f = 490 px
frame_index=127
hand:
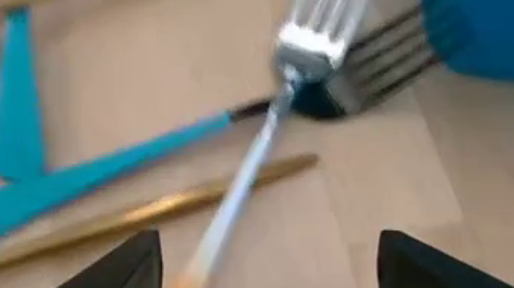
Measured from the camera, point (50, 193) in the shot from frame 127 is 0.149 m away.
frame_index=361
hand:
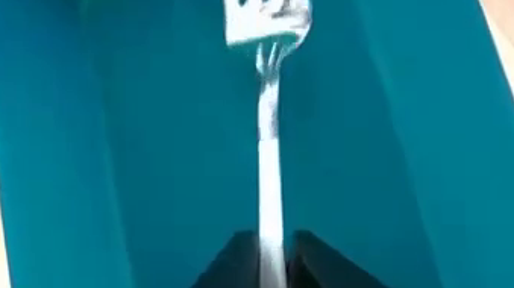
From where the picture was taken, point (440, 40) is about 0.148 m away.
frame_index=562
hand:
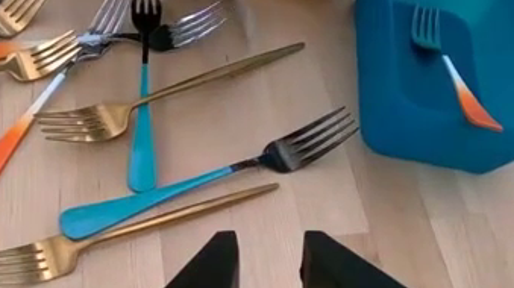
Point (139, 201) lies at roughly 0.303 m from the camera.
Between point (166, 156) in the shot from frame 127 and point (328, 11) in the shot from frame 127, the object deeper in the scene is point (328, 11) in the shot from frame 127.
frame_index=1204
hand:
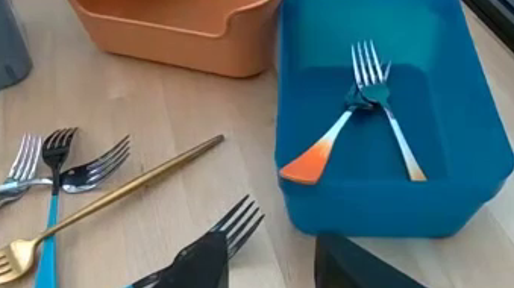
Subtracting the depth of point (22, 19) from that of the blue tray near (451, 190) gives -0.249 m.
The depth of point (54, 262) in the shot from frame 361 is 0.132 m.
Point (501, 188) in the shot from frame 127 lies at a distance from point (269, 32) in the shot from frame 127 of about 0.105 m.
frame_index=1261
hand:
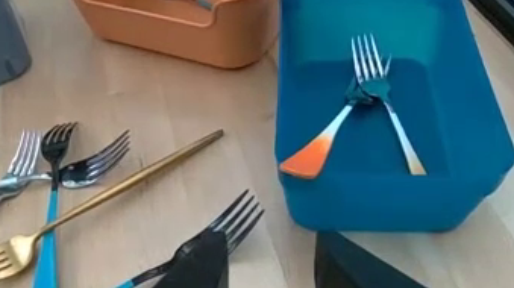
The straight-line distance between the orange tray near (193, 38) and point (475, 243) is 0.253 m.
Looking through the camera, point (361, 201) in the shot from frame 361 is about 0.177 m away.
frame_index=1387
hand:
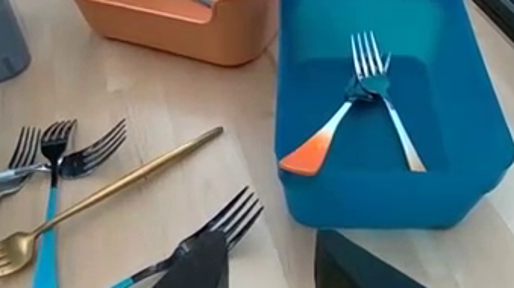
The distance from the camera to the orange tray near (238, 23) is 0.380 m.
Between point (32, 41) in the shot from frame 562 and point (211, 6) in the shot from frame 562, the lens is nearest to point (32, 41) in the shot from frame 562.
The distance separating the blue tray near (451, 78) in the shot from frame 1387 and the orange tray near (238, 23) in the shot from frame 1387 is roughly 0.157 m.
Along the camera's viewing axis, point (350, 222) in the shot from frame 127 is 0.170 m out.
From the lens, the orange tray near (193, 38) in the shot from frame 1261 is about 0.403 m away.
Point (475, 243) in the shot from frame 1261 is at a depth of 0.308 m.
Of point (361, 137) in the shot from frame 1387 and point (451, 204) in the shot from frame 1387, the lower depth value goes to point (451, 204) in the shot from frame 1387.
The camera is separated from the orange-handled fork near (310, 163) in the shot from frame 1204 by 0.277 m.
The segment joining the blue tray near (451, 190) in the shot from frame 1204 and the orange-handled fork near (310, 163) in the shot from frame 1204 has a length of 0.075 m.
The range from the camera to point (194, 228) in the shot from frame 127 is 0.157 m.
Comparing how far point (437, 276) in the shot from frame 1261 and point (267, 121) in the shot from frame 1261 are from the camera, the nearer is point (437, 276) in the shot from frame 1261.
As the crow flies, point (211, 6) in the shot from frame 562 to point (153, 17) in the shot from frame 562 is 0.058 m.
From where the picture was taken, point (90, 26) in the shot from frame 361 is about 0.199 m away.
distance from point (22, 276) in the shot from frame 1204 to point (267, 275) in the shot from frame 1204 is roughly 0.161 m
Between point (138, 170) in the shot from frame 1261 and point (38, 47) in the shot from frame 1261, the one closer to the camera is point (138, 170) in the shot from frame 1261.
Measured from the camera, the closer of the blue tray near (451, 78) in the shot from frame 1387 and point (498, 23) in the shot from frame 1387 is the blue tray near (451, 78) in the shot from frame 1387.
